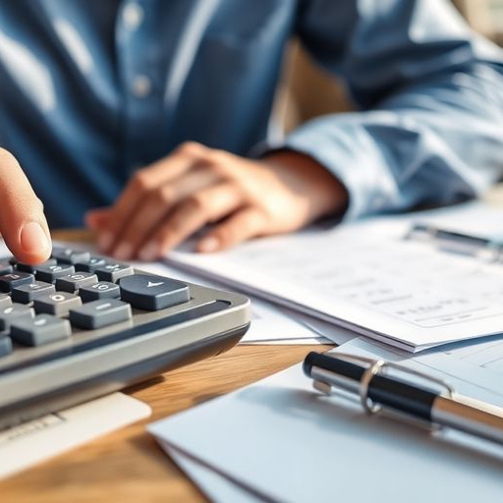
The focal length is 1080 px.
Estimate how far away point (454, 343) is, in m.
0.41
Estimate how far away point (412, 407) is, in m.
0.34
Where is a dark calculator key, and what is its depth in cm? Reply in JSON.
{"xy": [152, 292], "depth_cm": 38.2}
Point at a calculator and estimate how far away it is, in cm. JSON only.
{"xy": [12, 340], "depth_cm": 34.4}
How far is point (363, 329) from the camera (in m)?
0.42
